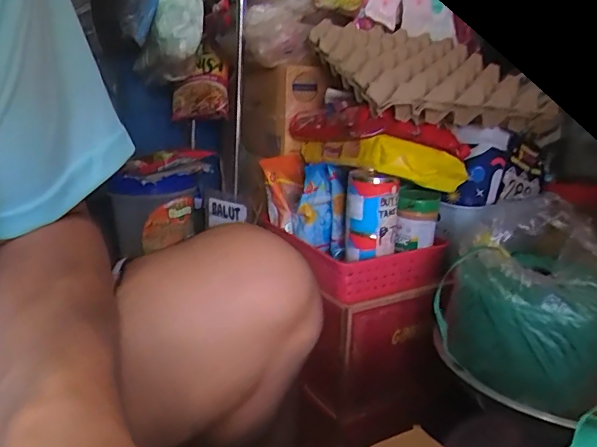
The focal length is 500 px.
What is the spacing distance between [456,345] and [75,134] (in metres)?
0.569

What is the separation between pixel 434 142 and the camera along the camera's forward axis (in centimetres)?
76.2

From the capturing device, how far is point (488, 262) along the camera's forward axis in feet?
2.015

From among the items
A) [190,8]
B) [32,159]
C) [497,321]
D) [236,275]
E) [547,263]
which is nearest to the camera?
[32,159]

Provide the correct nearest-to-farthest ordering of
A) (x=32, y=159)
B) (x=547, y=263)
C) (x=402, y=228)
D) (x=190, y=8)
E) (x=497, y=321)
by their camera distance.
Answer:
(x=32, y=159) < (x=497, y=321) < (x=547, y=263) < (x=402, y=228) < (x=190, y=8)

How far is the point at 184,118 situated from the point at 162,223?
25.1cm

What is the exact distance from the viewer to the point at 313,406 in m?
0.790

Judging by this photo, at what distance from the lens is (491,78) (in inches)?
30.10

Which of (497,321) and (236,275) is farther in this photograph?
(497,321)

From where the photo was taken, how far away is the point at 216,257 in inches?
14.95

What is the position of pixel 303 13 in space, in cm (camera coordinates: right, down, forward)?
(1.0, -37.1, 87.7)

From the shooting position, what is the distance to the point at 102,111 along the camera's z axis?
0.327 metres

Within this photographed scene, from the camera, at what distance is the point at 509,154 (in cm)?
83.1

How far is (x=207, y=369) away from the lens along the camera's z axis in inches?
13.89

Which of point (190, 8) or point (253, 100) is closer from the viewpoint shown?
point (190, 8)

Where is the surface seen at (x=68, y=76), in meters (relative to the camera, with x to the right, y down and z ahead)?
(-0.139, -0.088, 0.299)

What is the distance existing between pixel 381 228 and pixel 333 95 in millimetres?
224

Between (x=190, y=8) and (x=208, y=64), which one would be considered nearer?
(x=190, y=8)

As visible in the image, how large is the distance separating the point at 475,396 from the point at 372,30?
2.019ft

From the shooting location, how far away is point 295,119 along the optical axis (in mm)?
879

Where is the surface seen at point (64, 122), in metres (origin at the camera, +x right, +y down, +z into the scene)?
(-0.143, -0.062, 0.303)

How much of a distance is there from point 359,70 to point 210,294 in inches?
17.76

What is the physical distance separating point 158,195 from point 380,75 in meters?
0.482
